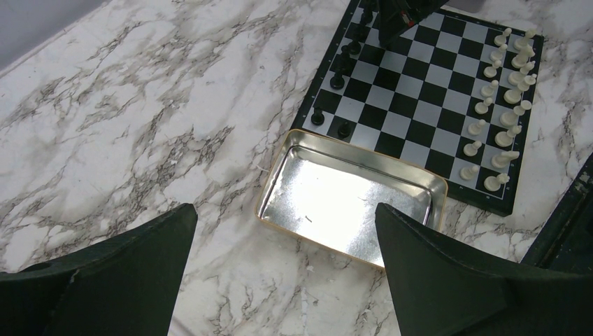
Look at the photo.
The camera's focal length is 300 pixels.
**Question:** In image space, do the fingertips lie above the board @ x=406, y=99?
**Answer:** No

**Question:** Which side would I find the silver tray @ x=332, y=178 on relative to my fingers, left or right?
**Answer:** Right

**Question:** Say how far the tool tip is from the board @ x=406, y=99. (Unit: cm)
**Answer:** Roughly 32 cm

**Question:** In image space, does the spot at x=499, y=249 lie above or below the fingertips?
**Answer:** Below

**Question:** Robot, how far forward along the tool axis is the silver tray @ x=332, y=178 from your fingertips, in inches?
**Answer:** Roughly 6 in

